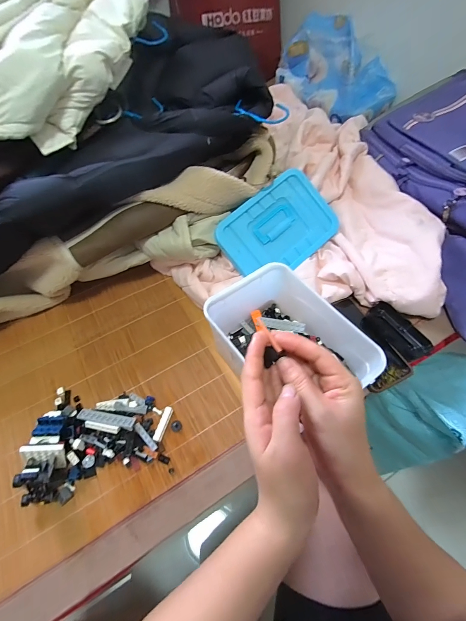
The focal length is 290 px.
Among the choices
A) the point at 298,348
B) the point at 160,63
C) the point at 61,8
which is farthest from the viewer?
the point at 160,63

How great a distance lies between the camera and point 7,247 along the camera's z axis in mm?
431

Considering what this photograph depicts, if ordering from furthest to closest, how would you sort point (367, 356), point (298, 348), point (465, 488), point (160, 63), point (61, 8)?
1. point (465, 488)
2. point (160, 63)
3. point (61, 8)
4. point (367, 356)
5. point (298, 348)

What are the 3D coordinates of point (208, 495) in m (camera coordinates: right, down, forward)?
(-0.032, 0.238, 0.376)

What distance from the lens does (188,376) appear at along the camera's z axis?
0.471m

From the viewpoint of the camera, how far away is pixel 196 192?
1.570ft

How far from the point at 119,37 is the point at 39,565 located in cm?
73.4

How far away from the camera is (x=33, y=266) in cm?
48.5

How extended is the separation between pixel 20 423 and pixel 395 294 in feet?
2.022

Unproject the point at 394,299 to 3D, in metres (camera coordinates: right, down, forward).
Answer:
(0.269, -0.019, 0.486)

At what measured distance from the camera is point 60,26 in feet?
1.404

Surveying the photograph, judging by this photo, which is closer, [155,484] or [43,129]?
[155,484]

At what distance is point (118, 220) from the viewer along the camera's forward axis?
46.7 centimetres

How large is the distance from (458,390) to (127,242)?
599 millimetres

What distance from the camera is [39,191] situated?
0.380 m

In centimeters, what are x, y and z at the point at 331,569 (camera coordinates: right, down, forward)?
(12.9, 33.7, 38.1)

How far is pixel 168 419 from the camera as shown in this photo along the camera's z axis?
0.428 metres

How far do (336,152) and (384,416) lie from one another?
56.6 cm

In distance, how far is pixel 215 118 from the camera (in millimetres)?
484

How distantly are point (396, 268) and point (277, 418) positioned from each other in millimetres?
387

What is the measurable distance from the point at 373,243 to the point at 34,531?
66.7cm

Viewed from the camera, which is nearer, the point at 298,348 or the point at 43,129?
the point at 298,348

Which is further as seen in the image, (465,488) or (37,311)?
(465,488)
